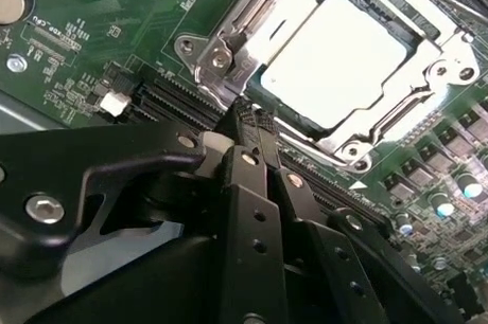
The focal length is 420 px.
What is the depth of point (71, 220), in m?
0.071
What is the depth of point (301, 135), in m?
0.176
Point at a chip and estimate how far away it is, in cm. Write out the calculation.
Position in the image: (334, 59)
Edge pixels: (299, 113), (373, 18)
Span in the image = sqrt((373 - 299)**2 + (113 - 18)**2) = 120 px
Actual span ~ 4.3 cm
Depth = focal length * actual span / span in the image = 420 * 4.3 / 120 = 15.1 cm
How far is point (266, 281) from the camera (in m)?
0.074
